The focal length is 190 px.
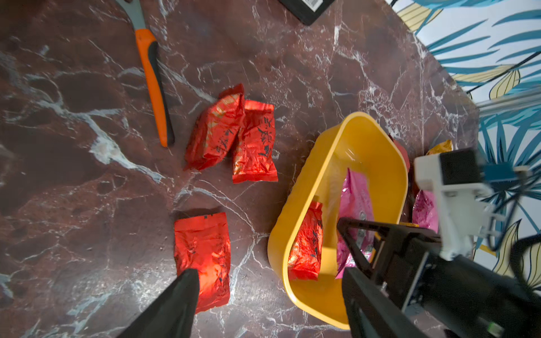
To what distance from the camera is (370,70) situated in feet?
1.240

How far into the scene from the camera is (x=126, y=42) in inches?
7.66

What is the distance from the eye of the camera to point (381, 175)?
0.325 m

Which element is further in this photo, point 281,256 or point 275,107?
point 275,107

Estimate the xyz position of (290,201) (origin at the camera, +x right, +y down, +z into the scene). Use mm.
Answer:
(26, 40, 246)

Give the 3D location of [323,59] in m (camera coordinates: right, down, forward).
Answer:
(0.091, -0.172, 0.321)

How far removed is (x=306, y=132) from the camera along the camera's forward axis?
0.296 metres

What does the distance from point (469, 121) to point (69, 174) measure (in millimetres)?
925

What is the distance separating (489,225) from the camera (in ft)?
0.503

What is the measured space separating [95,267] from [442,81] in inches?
31.20

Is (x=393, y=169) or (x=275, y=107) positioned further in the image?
(x=393, y=169)

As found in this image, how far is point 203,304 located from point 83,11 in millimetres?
295

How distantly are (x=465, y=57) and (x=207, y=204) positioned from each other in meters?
0.766

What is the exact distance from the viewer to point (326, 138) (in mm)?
252

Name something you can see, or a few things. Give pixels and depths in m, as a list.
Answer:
- red tea bag (202, 257): 0.195 m

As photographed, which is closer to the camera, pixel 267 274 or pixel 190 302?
pixel 190 302

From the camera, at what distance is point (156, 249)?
19.8cm

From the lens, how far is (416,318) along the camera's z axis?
41.0 centimetres
